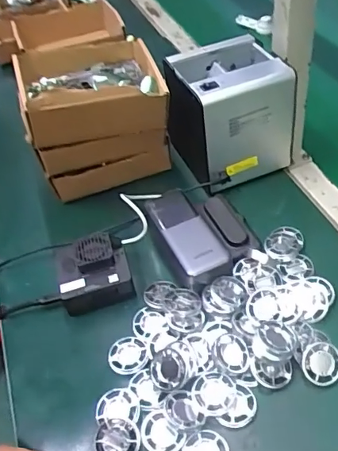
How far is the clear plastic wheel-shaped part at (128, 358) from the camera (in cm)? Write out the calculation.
Opposite edges: (107, 356), (148, 356)
Real span ≈ 4.2 cm
Span in pixels = 148 − 107 = 41 px
Focal length ≈ 470 px
Distance = focal length × real span ÷ span in pixels = 470 × 4.2 ÷ 41 = 48.1 cm
